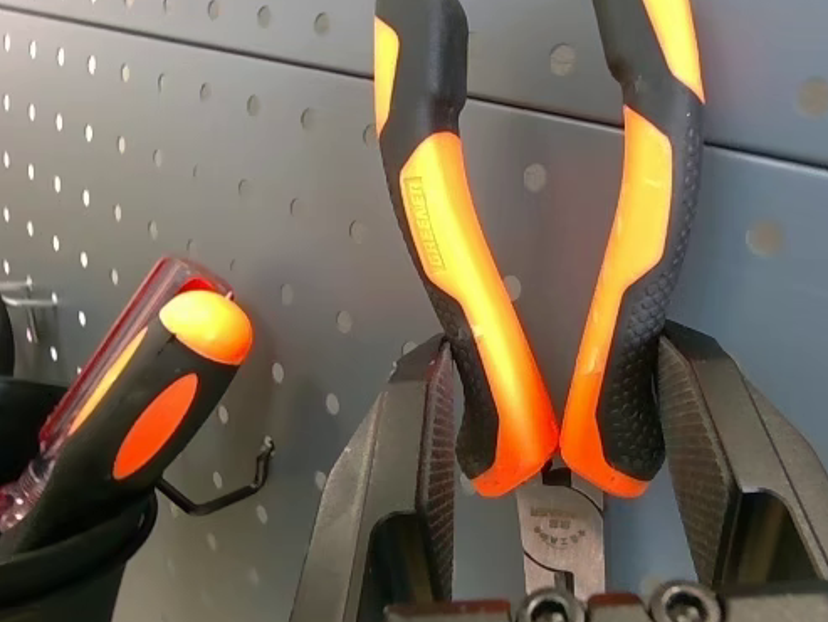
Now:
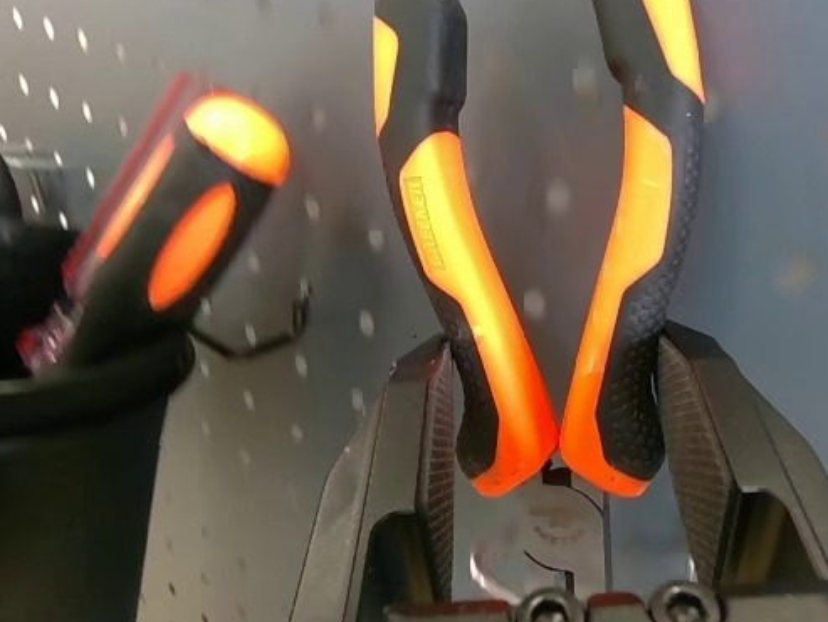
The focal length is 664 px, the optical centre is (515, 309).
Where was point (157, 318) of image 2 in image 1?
[120, 488]
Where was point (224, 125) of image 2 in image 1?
[194, 317]
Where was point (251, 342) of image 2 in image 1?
[217, 488]
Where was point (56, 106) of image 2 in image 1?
[57, 251]
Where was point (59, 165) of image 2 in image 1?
[55, 303]
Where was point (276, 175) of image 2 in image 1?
[239, 355]
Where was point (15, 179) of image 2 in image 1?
[12, 317]
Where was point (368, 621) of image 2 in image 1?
on the gripper
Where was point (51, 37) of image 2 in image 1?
[59, 192]
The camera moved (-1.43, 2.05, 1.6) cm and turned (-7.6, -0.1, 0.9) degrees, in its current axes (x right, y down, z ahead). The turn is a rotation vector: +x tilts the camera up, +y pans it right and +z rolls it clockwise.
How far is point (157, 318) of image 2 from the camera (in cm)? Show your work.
Same point in image 1: (120, 488)
Lens distortion: small
Without the rotation = (120, 488) rotated by (7.6, 0.1, -0.9) degrees = (134, 402)
Disparity in y = 402 − 318 = 84 px
Pixels from centre = 402 − 309 = 93 px
Depth = (focal length × move down − pixels from centre × move ahead) / disparity = (664 × 2.05 − 93 × 1.6) / 84 = (1361.2 − 148.8) / 84 = 1212.4 / 84 = 14.4 cm
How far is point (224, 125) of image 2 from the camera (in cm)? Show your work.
Same point in image 1: (194, 317)
Lens distortion: small
Without the rotation = (194, 317) rotated by (7.6, 0.1, -0.9) degrees = (193, 234)
Disparity in y = 234 − 125 = 109 px
Pixels from centre = 234 − 309 = -75 px
Depth = (focal length × move down − pixels from centre × move ahead) / disparity = (664 × 2.05 − (-75) × 1.6) / 109 = (1361.2 − (-120)) / 109 = 1481.2 / 109 = 13.6 cm
